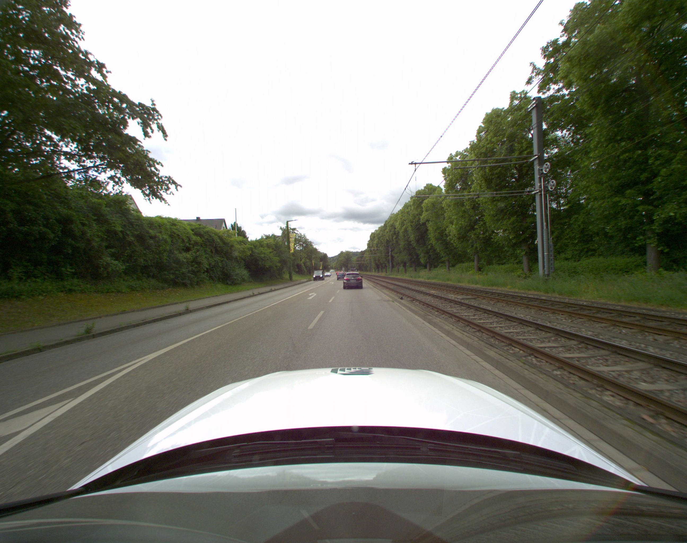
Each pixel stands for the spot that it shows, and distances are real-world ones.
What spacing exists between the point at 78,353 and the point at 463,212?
28093 mm

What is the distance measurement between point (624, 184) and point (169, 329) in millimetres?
19473

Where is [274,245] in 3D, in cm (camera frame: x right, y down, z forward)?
(-1076, -357, 3729)

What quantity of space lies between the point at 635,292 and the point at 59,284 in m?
23.2

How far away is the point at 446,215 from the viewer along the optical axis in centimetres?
3134

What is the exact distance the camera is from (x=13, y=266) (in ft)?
34.8

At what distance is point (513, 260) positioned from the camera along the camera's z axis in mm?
22873

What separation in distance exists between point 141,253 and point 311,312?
41.7ft

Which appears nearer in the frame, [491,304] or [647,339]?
[647,339]

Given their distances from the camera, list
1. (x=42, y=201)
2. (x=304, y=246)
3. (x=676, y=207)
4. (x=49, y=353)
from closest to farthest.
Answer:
(x=49, y=353) < (x=676, y=207) < (x=42, y=201) < (x=304, y=246)

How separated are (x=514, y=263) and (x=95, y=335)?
26898 mm

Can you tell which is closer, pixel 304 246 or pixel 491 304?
pixel 491 304

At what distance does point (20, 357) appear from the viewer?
570 cm

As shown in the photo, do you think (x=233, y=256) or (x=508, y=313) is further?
(x=233, y=256)

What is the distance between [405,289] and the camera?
21.7 meters

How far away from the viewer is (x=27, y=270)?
35.8 ft

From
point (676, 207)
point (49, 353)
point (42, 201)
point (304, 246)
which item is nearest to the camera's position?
point (49, 353)

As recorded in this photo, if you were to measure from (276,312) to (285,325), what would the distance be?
2929mm

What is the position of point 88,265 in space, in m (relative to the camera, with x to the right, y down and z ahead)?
(-13.57, -0.26, 13.42)

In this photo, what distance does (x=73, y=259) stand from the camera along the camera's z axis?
1287cm

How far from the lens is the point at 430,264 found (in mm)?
46607

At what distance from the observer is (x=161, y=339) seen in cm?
667

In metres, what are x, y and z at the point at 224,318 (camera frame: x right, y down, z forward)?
(-4.67, 1.79, 9.67)
